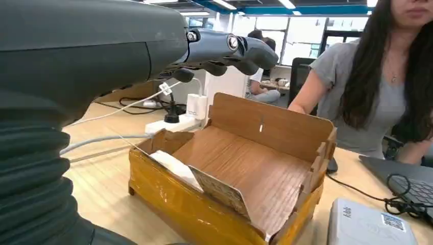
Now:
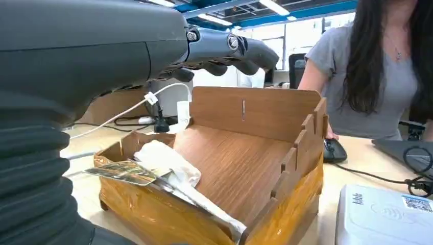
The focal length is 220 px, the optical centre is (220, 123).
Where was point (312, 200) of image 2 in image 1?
[312, 209]
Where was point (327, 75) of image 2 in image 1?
[327, 87]
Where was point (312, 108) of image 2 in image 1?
[325, 136]
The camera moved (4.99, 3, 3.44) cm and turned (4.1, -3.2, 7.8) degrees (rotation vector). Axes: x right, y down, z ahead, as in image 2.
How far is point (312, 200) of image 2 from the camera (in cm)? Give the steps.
Match in image 1: (312, 209)
Lens distortion: small
Without the rotation = (312, 209) rotated by (-4.1, 3.2, -7.8) degrees = (342, 215)
Parallax in x = 342 - 312 = 30 px
Pixels from centre = 342 - 220 = 122 px
Depth = (focal length * move right - pixels from centre * move ahead) / parallax = (220 * 4.99 - 122 * 3.44) / 30 = (1097.8 - 419.68) / 30 = 678.12 / 30 = 22.6 cm
